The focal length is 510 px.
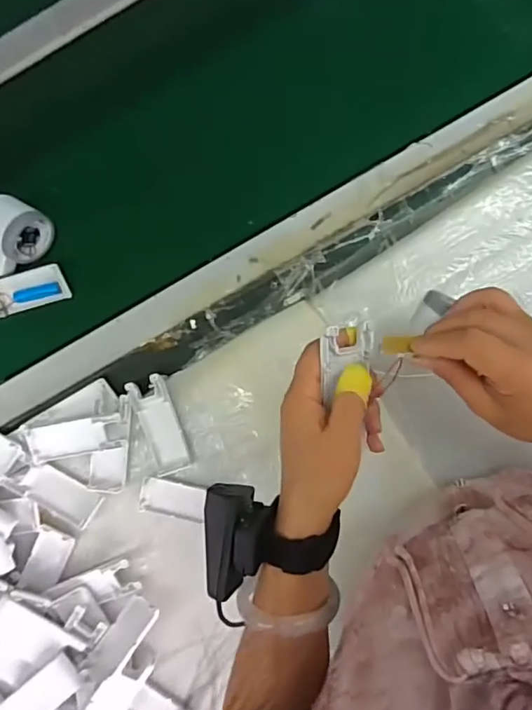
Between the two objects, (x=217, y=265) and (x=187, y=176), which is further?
(x=187, y=176)

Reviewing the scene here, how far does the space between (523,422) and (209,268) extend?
1.239 ft

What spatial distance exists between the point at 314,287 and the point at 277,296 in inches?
1.64

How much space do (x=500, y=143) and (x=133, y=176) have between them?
55.5 centimetres

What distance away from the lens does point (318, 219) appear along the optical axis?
555 mm

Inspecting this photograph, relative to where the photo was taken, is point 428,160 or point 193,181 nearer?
point 428,160

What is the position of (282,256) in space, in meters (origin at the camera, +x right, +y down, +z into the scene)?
(0.023, -0.108, 0.562)

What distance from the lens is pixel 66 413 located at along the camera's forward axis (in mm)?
599

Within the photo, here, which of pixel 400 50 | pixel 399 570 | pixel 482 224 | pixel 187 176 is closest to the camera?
pixel 399 570

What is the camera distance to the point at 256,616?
36.5cm

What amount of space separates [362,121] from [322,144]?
73 mm

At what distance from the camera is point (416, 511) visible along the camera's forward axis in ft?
1.716

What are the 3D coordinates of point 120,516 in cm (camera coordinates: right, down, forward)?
(-14.8, 17.2, 59.2)

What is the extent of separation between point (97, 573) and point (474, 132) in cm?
62.4

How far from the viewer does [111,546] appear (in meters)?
0.602

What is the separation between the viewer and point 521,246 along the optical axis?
0.494 metres

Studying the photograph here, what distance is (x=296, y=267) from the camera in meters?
0.557

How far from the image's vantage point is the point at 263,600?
0.365 metres

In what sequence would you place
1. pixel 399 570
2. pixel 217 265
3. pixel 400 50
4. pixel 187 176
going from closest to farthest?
pixel 399 570
pixel 217 265
pixel 400 50
pixel 187 176

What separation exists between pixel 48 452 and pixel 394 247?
0.434m

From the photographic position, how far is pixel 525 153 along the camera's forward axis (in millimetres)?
498

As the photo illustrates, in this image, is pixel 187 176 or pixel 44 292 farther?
pixel 187 176

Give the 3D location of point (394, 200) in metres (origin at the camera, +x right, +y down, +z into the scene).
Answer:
(0.142, -0.167, 0.531)
